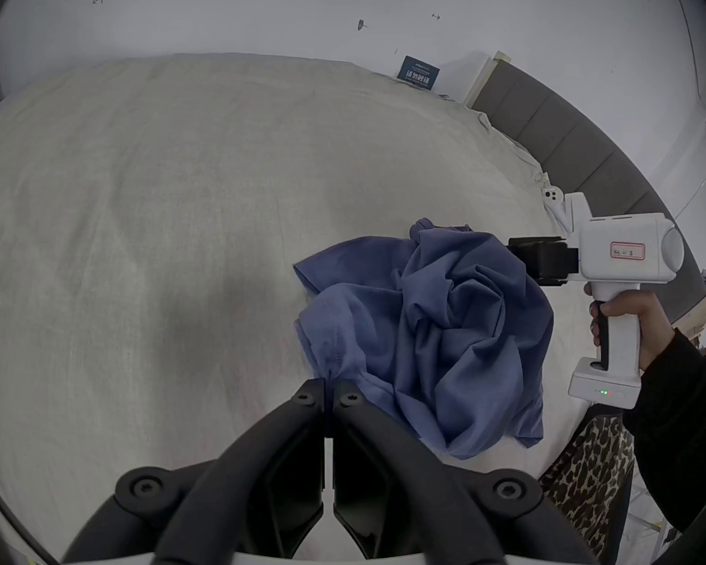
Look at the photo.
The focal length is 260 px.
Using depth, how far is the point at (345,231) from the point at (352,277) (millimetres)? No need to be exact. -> around 62 mm
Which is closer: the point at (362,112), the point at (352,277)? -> the point at (352,277)
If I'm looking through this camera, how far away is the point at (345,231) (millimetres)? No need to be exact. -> around 277 mm
